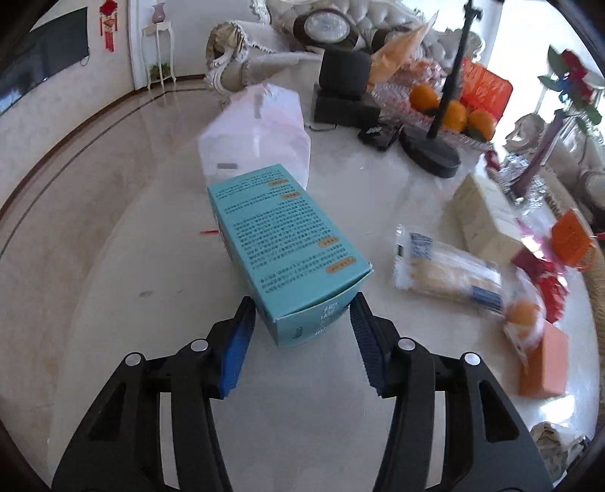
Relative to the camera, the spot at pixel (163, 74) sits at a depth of 1.97 m.
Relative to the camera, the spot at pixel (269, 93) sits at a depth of 0.18 m.
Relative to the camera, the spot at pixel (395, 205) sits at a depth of 0.21 m.
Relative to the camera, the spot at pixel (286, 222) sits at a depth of 0.10 m.
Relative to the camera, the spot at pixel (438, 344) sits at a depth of 0.13 m.
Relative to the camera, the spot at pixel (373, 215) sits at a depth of 0.20 m.
